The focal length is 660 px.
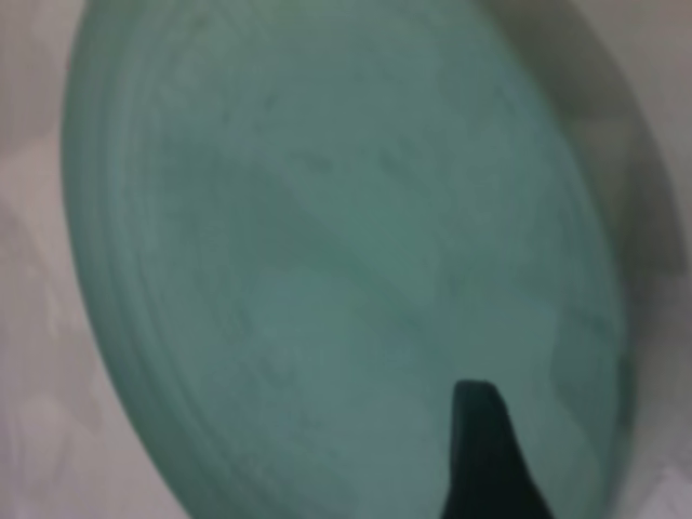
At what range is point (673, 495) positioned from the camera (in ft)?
0.461

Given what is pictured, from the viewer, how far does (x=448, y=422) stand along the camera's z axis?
17.7cm

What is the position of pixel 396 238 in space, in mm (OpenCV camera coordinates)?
(15, -7, 174)

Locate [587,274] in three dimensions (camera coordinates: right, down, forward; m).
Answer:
(0.053, 0.002, 0.142)

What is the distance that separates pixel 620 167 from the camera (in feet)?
0.436

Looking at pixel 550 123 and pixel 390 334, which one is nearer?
pixel 550 123

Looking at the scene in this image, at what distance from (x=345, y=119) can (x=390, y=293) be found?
0.158ft

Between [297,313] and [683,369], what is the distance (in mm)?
111

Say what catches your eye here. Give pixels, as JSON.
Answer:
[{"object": "plate", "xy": [325, 249]}]

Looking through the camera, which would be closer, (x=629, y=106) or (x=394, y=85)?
(x=629, y=106)

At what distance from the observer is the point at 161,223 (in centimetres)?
22.5

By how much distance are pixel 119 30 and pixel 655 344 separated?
187 mm

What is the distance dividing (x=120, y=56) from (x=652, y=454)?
0.196 meters

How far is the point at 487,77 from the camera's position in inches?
5.50

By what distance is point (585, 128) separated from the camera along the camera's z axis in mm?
134

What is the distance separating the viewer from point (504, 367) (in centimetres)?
16.0

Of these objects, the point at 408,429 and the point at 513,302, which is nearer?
the point at 513,302

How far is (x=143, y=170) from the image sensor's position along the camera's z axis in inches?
8.84
